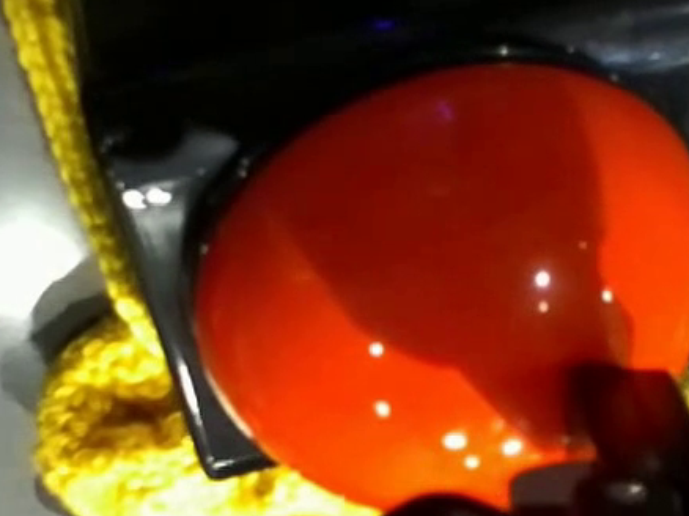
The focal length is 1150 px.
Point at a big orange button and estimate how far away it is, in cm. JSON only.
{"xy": [458, 247], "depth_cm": 16.7}
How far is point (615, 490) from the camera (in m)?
0.128
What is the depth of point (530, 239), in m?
0.168
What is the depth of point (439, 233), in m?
0.166
